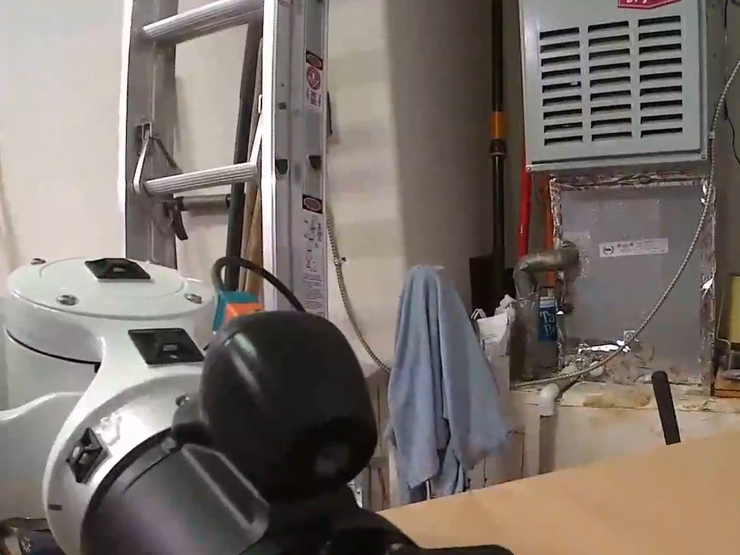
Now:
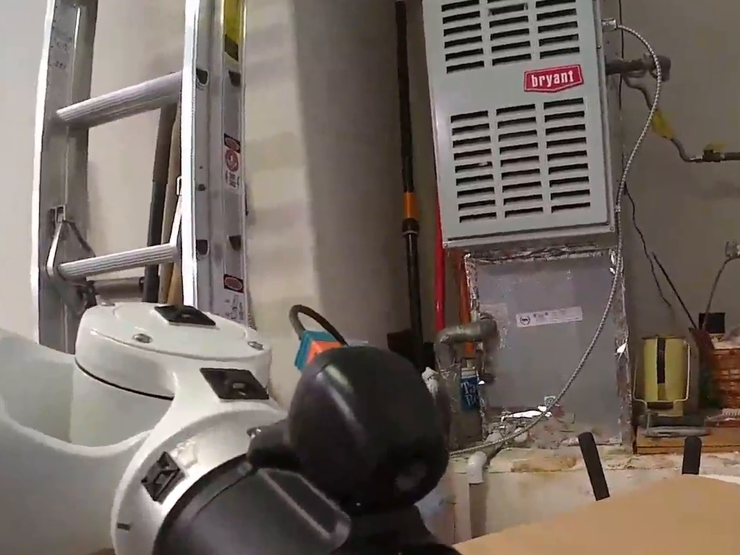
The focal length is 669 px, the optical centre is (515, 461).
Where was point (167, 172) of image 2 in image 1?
[252, 88]
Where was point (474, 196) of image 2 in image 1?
[561, 117]
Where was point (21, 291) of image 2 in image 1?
[109, 206]
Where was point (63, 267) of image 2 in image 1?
[149, 183]
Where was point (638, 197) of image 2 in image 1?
[739, 122]
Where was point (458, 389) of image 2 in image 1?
[536, 319]
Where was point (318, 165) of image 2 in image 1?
[403, 82]
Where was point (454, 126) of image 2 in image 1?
[543, 43]
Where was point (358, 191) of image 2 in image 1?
[444, 109]
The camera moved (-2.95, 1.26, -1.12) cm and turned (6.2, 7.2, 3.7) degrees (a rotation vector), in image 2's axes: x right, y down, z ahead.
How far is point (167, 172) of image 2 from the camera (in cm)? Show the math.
In image 1: (252, 88)
Lens distortion: too large to triangulate
Estimated depth ≈ 137.2 cm
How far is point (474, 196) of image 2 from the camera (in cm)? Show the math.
In image 1: (561, 117)
Lens distortion: too large to triangulate
Estimated depth ≈ 134.6 cm
